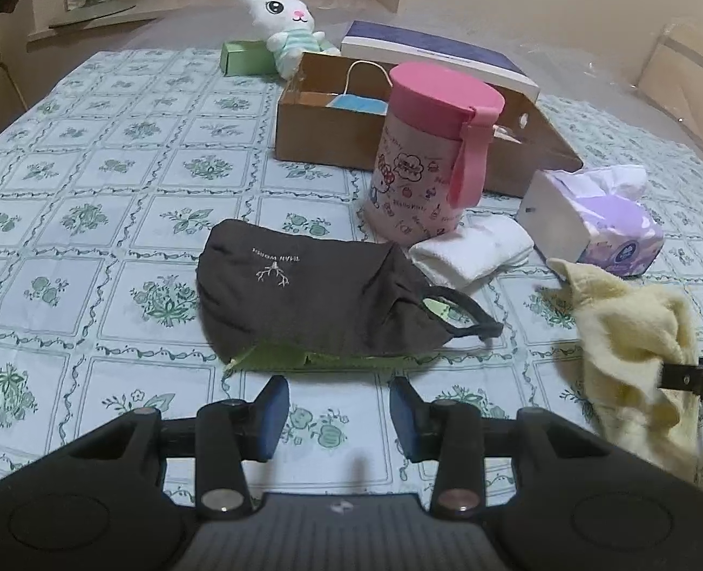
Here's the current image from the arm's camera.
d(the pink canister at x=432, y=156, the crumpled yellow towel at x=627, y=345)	7.6 inches
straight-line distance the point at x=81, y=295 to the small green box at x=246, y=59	19.1 inches
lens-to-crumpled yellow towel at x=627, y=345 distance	8.9 inches
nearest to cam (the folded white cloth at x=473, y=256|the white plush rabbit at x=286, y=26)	The folded white cloth
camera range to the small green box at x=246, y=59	21.9 inches
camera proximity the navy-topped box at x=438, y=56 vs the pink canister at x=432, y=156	The pink canister
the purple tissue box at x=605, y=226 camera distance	11.7 inches
